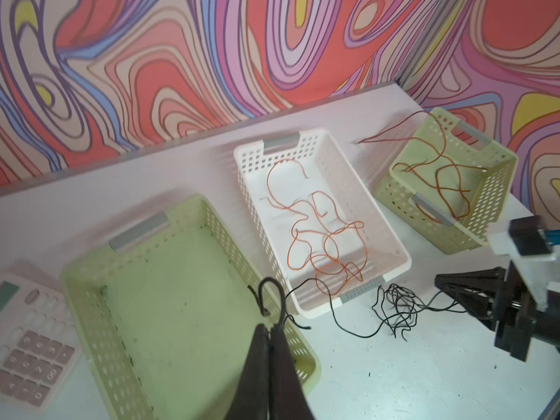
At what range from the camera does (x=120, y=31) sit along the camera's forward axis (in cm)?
34.7

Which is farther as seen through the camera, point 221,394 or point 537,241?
point 221,394

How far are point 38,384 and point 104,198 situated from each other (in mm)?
270

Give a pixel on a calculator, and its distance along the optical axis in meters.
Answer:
(1, 338), 0.286 meters

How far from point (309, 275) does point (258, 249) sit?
10.2 centimetres

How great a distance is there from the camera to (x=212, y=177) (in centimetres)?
49.0

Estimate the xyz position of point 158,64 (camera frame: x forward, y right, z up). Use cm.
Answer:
(40.8, -22.1, 24.7)

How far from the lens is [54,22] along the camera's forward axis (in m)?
0.302

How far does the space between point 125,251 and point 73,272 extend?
0.205ft

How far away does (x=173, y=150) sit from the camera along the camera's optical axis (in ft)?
1.652

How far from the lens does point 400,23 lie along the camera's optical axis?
640 millimetres

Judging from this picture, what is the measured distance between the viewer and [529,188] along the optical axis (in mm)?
652

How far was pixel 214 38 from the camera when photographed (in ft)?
1.398

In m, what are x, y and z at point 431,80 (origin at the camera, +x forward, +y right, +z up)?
(0.755, 0.469, 0.378)

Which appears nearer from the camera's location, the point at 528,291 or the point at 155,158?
the point at 528,291

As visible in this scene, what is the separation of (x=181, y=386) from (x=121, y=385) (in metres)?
0.079

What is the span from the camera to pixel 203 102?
0.510 m

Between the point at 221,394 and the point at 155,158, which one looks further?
the point at 155,158
